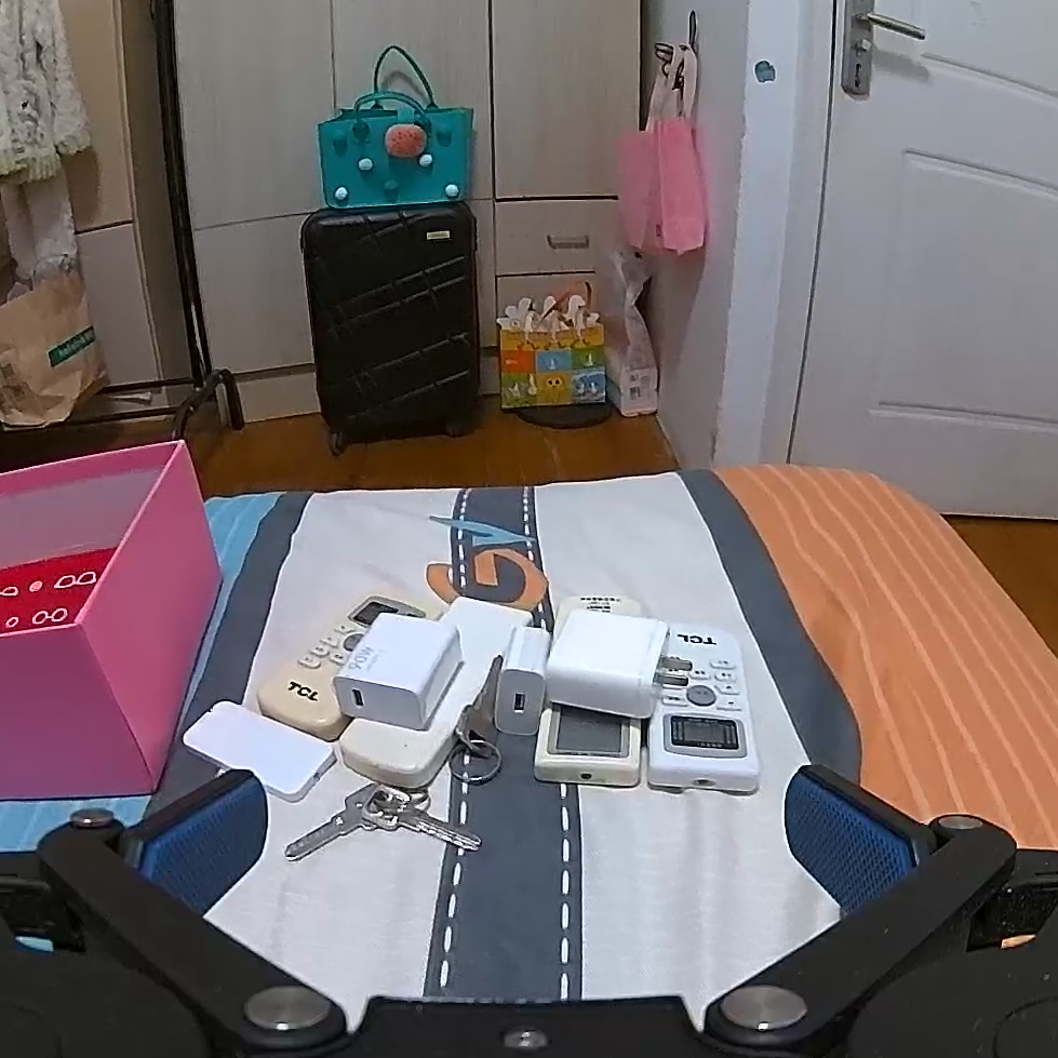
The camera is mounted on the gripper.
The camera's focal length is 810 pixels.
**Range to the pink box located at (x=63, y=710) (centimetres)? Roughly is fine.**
33 cm

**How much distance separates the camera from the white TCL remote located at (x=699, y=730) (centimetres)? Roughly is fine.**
38 cm

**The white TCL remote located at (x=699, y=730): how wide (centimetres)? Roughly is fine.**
5 cm

